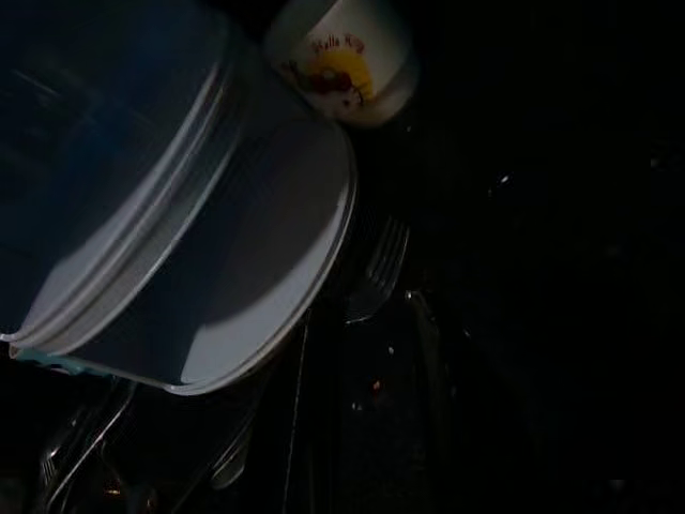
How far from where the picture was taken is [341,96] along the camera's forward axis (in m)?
0.27

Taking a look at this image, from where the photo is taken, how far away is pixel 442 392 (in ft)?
0.24

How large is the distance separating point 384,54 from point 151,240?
166 mm

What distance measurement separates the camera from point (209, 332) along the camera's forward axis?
0.29 m

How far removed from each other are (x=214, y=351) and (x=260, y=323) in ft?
0.14

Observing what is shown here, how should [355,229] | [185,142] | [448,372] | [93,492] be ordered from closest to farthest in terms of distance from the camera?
1. [448,372]
2. [185,142]
3. [355,229]
4. [93,492]

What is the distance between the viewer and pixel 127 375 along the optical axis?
264 millimetres

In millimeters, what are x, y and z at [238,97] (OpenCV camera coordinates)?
(-52, -74, 208)

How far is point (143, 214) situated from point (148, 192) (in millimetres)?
10

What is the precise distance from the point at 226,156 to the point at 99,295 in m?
0.09

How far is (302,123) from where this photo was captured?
0.29 metres

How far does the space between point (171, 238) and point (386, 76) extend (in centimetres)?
15.6

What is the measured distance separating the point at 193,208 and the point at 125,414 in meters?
0.26

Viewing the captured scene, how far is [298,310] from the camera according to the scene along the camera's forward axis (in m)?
0.25

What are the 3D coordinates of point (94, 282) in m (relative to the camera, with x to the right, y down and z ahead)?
(-0.116, 0.014, 0.199)

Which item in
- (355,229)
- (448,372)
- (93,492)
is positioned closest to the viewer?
(448,372)

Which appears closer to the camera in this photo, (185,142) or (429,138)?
(185,142)

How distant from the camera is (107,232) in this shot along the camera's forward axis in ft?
0.66

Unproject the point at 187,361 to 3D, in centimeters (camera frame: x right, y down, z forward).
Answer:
(-10.7, 7.3, 29.1)

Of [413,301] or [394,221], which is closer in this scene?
[413,301]

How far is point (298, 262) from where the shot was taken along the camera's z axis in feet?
0.88

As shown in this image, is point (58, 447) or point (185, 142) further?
point (58, 447)

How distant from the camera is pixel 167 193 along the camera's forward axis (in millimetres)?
194
